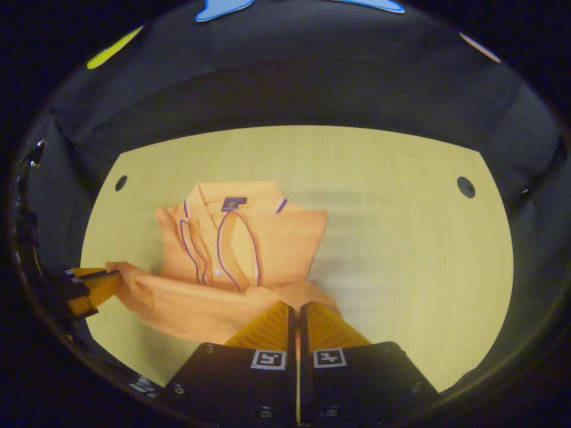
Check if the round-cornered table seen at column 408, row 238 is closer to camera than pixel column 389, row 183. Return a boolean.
True
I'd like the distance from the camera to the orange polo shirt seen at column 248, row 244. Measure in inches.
10.8 inches
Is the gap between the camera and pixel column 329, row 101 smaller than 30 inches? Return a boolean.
True
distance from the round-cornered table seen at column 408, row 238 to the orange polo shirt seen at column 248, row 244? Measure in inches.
9.9 inches
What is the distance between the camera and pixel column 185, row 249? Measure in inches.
11.1 inches
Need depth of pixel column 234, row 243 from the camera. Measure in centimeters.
27.6 centimeters
